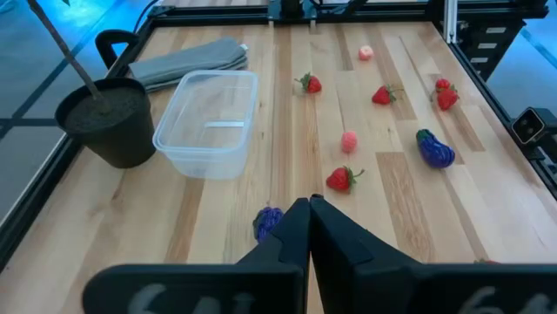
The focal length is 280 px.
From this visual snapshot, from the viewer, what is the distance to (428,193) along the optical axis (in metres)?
0.40

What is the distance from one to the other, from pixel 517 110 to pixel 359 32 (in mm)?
1727

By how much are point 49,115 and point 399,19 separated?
84.40 inches

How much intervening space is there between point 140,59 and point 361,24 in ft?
1.79

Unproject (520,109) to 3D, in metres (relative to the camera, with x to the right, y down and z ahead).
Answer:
(1.549, -0.324, 1.802)

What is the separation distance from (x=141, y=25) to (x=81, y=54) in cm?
209.5

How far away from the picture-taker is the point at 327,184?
1.345ft

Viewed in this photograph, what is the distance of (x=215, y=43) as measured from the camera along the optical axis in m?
0.65

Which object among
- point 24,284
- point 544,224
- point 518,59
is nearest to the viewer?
point 24,284

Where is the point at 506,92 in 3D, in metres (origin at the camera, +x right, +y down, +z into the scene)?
(1.546, -0.465, 1.917)

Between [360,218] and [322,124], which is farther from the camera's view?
[322,124]

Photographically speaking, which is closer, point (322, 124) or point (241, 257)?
point (241, 257)

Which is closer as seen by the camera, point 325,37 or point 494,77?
point 325,37

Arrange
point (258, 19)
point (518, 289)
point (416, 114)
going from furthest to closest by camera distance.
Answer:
point (258, 19) > point (416, 114) > point (518, 289)

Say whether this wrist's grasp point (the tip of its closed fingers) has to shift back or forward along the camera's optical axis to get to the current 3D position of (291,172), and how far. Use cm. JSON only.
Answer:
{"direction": "forward", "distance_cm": 31.9}

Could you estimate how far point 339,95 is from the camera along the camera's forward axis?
0.54 m

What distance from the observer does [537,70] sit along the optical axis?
6.785 ft

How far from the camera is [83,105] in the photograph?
0.41m

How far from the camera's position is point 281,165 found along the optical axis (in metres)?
0.44

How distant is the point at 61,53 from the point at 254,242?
284.0cm

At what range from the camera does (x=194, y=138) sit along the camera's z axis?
1.570 feet

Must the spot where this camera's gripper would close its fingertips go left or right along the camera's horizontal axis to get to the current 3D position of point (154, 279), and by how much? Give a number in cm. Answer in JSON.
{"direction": "left", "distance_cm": 2.6}

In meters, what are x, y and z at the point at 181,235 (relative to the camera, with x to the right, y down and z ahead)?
(-0.130, 0.099, 0.366)

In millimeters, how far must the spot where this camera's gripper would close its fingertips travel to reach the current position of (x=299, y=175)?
315

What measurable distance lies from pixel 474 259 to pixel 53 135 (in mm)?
2149

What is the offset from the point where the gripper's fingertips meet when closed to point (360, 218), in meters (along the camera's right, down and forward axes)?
(0.096, 0.059, 0.268)

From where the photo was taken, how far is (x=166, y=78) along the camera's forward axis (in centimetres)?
56.3
